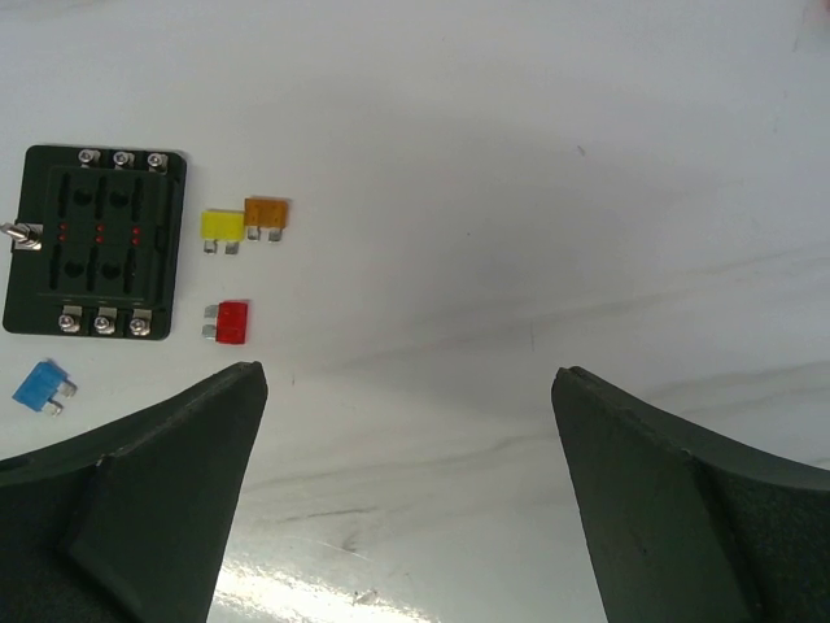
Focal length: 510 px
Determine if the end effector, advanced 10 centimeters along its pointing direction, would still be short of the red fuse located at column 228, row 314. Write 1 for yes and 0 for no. 0
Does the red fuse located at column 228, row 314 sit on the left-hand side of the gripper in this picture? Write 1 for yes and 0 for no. 1
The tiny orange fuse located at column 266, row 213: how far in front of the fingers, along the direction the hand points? 10.1 centimeters
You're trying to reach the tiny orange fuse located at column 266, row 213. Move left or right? Left
